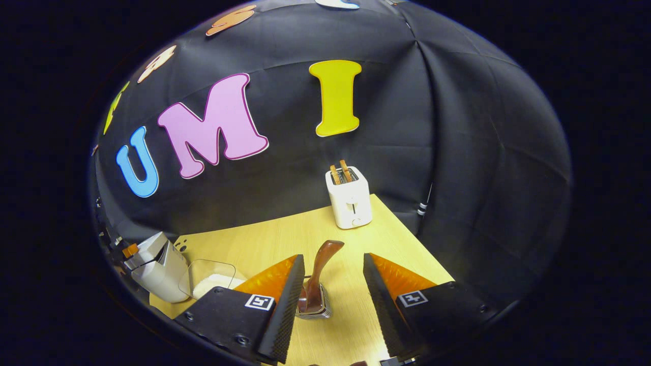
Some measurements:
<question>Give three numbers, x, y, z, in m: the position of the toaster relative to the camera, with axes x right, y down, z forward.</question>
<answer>0.066, 0.033, 0.448</answer>
